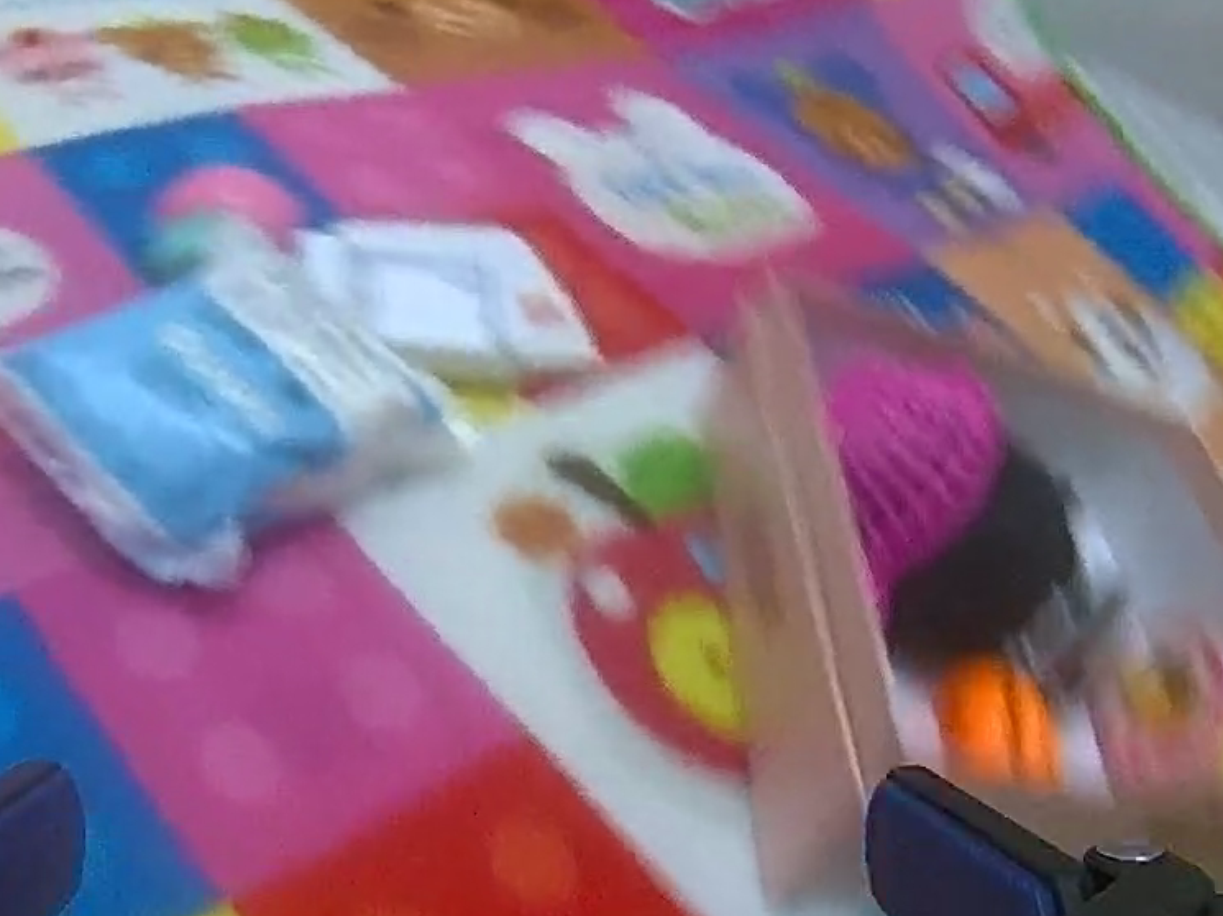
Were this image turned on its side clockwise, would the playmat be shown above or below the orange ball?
above
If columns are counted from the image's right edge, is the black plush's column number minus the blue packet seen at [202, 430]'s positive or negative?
negative
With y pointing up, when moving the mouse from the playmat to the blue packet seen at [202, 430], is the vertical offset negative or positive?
positive
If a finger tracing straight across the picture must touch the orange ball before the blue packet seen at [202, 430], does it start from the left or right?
right
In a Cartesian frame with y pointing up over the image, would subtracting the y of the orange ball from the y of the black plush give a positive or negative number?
positive
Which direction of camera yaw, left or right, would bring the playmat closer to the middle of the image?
left
